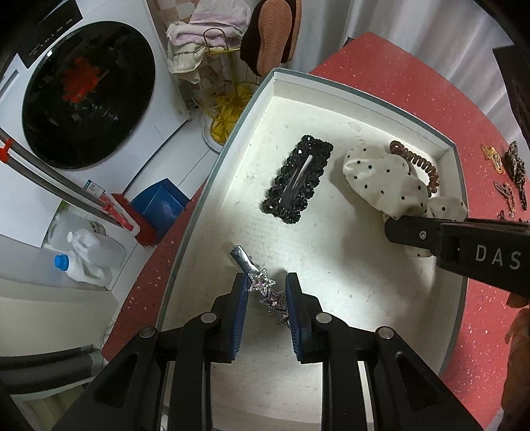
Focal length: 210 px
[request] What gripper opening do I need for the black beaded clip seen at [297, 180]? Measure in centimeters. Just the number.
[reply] 2.9
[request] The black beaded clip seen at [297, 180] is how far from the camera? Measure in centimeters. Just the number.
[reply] 14.8
